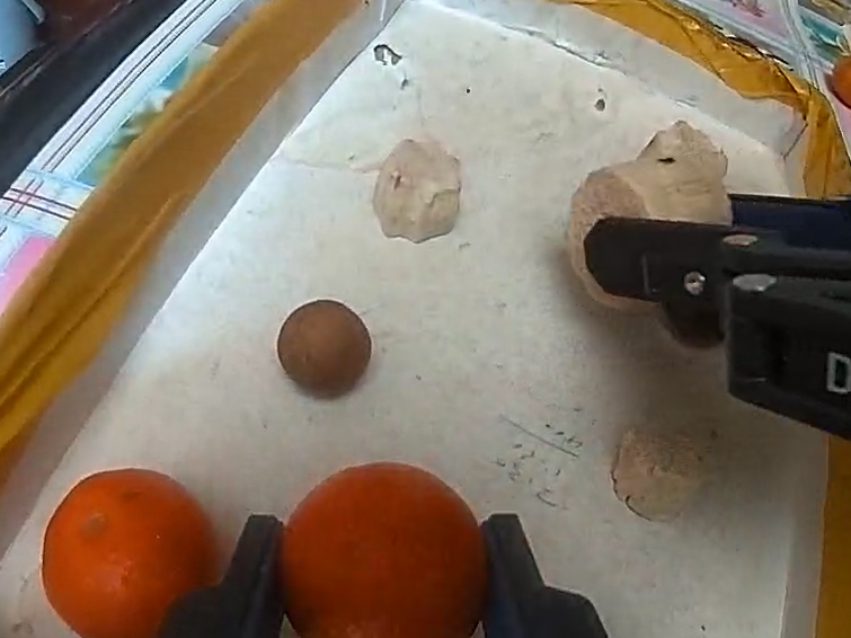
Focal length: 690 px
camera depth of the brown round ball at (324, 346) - 15.1 centimeters
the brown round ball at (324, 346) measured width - 2.1 centimeters
